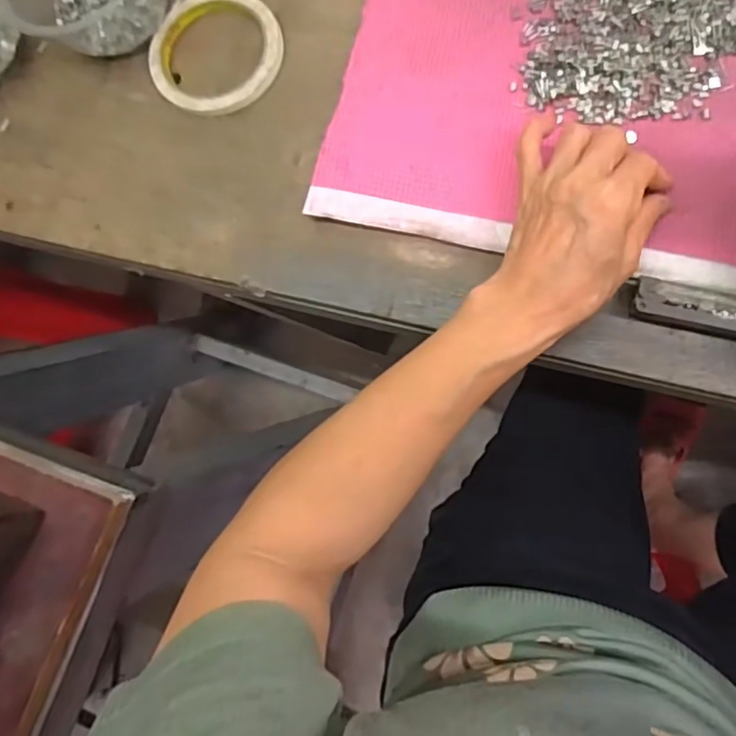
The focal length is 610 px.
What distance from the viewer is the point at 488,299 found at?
33.2cm

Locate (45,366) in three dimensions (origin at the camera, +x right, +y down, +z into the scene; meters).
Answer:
(-0.339, -0.010, 0.754)

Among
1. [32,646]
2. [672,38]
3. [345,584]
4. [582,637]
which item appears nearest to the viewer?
[672,38]

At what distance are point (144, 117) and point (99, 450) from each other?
0.871 meters

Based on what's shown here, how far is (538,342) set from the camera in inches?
12.65

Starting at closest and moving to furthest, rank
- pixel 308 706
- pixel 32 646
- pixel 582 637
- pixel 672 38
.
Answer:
pixel 308 706 < pixel 672 38 < pixel 582 637 < pixel 32 646

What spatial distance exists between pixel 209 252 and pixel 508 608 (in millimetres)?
332

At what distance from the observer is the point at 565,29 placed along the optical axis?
37.7 cm

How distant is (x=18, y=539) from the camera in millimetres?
495

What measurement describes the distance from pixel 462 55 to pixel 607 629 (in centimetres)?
40.9

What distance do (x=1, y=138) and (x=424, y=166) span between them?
322mm

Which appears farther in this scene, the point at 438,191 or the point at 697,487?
the point at 697,487

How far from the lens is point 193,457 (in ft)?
4.258

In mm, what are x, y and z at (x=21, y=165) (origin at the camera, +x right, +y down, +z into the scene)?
(-248, -154, 494)

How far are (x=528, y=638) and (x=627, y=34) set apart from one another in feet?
1.360

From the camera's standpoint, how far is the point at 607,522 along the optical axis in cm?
54.6

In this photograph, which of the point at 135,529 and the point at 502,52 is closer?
the point at 502,52

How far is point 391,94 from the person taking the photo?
41.1 centimetres

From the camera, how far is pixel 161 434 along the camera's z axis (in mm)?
1263

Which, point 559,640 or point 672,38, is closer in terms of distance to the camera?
point 672,38

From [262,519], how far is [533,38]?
348mm

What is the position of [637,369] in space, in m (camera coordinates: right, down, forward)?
(0.170, 0.001, 0.362)

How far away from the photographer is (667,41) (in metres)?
0.355
